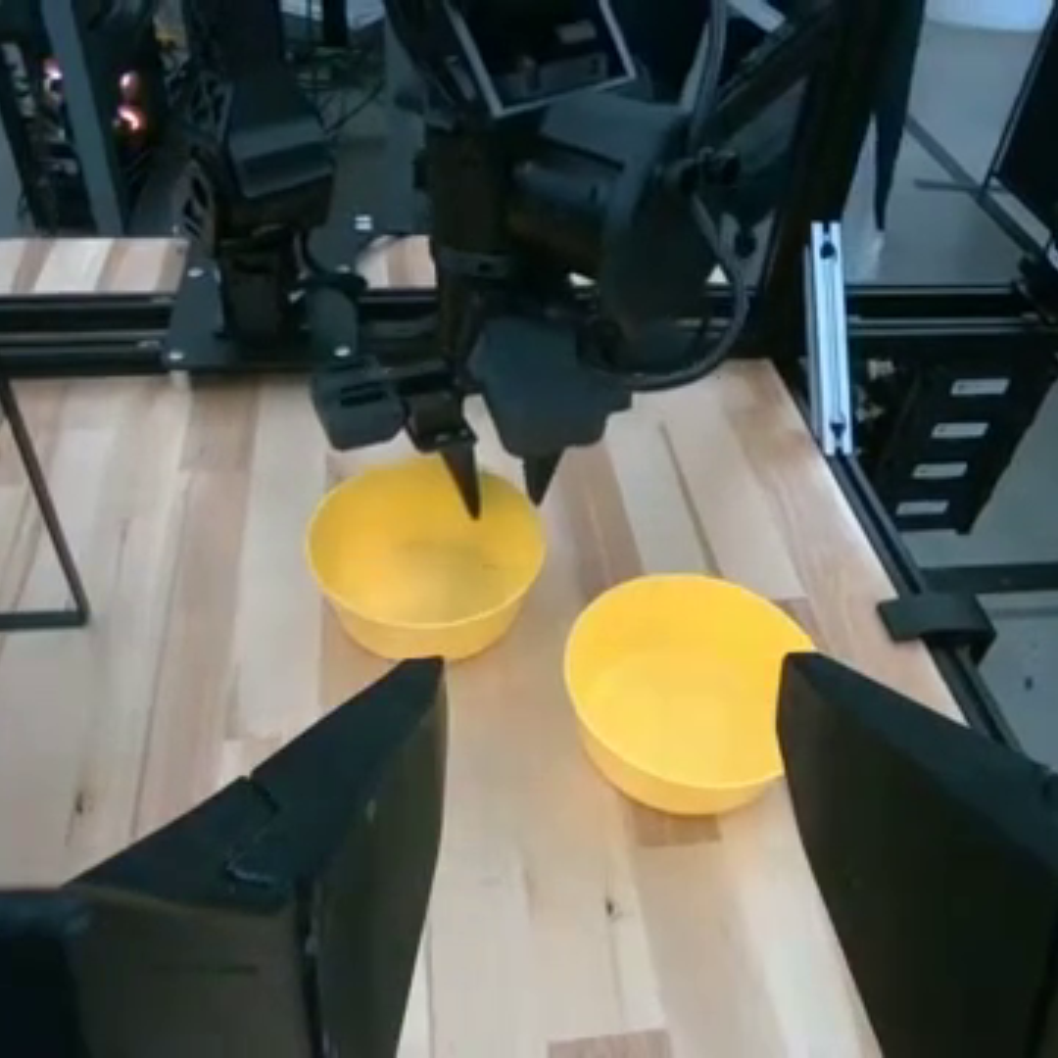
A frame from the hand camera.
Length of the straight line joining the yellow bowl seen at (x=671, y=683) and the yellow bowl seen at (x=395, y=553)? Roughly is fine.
roughly 165 millimetres
